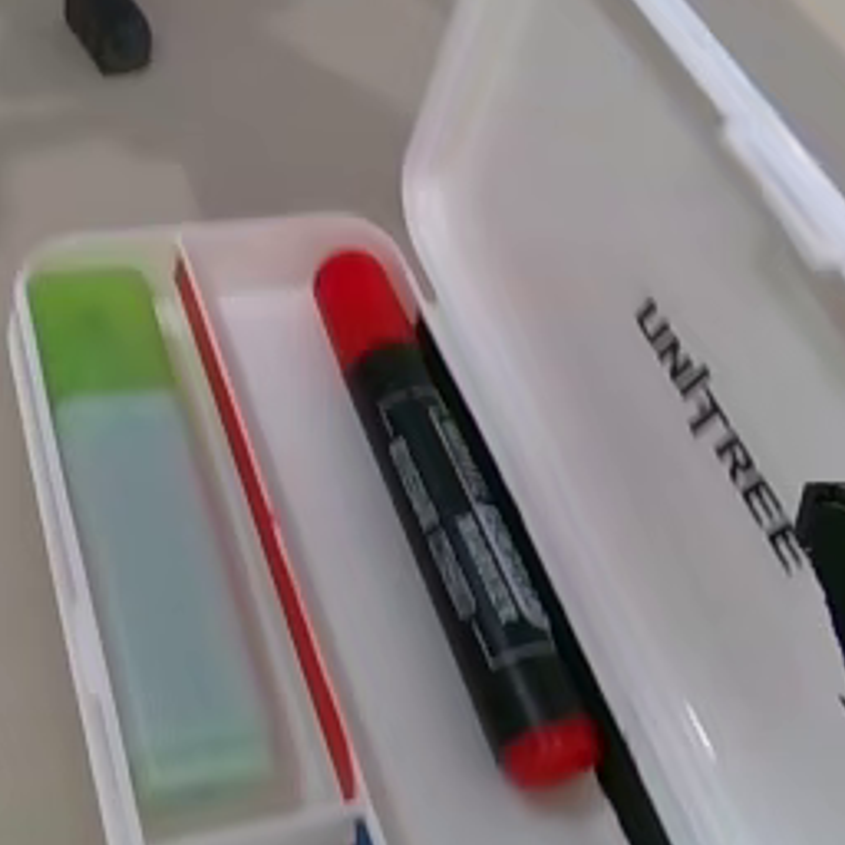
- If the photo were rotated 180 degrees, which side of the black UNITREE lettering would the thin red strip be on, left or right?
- right
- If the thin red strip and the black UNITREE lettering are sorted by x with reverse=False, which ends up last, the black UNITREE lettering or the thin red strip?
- the black UNITREE lettering
